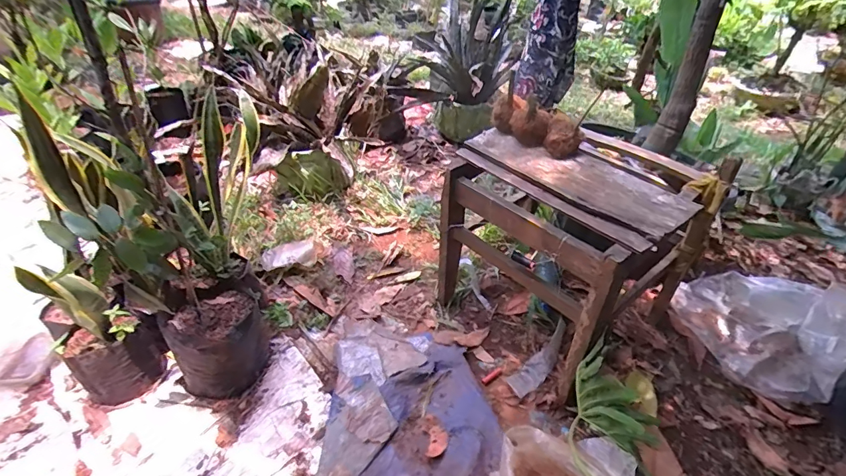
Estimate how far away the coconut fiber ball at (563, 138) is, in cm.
91.7
